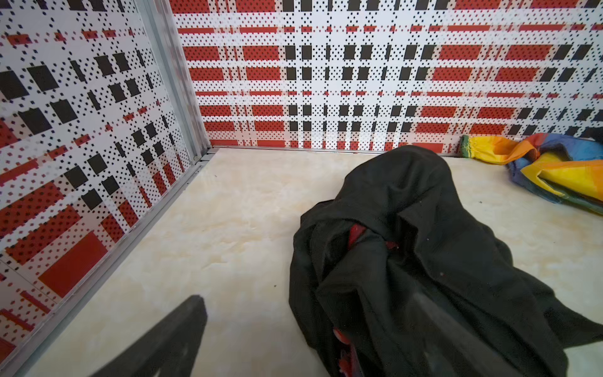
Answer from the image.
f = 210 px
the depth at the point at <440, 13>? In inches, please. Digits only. 13.9
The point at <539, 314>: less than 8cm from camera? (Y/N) N
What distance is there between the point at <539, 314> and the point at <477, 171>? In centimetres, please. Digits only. 32.0
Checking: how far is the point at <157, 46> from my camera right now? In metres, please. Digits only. 0.377
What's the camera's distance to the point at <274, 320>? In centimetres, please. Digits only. 19.8
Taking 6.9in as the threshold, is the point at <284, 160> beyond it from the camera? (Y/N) Y
